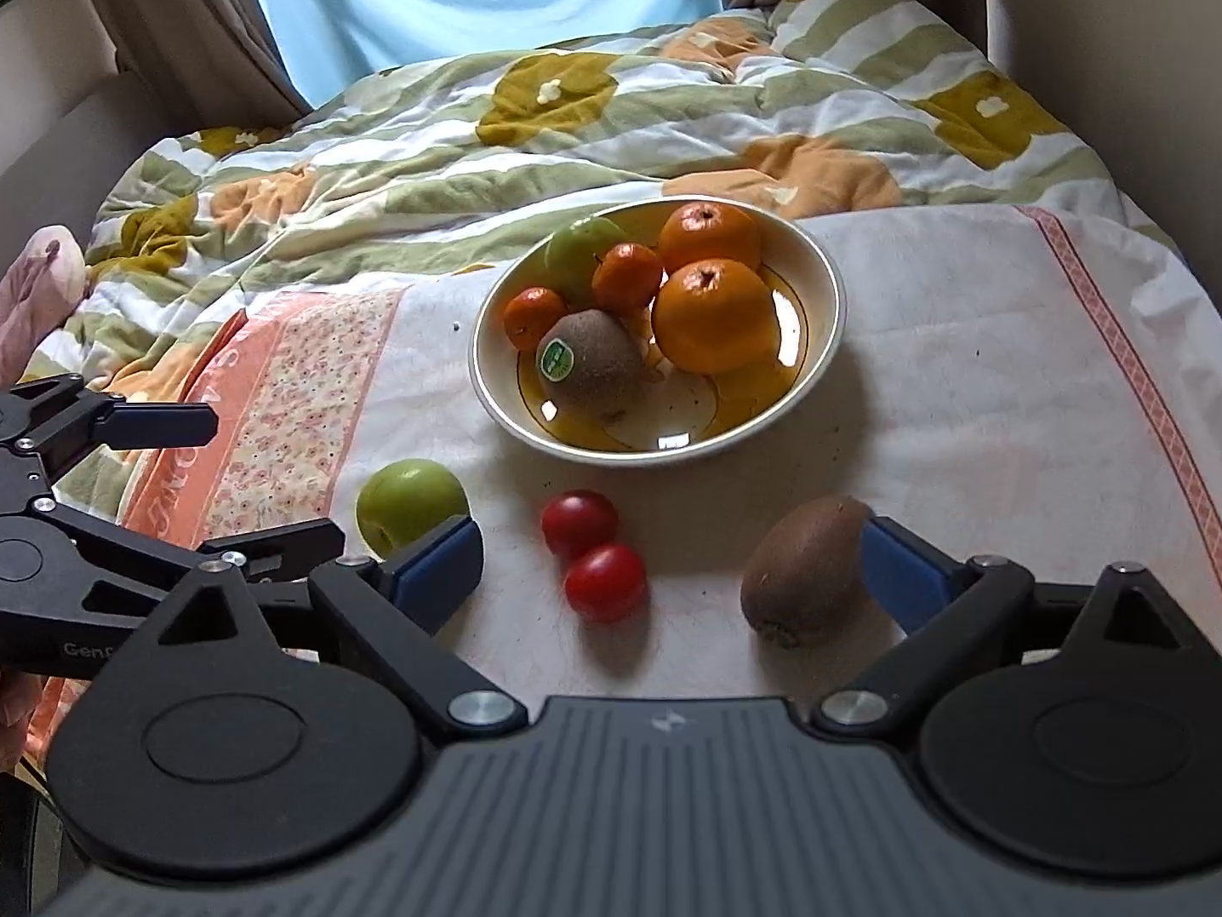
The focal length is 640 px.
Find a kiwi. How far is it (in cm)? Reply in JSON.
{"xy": [801, 581], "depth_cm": 21.8}
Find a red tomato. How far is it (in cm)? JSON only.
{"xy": [607, 581], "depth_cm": 24.6}
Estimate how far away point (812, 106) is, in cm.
82.1
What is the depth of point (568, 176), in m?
0.837
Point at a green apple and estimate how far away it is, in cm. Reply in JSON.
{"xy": [408, 497], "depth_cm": 26.1}
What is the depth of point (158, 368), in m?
0.757
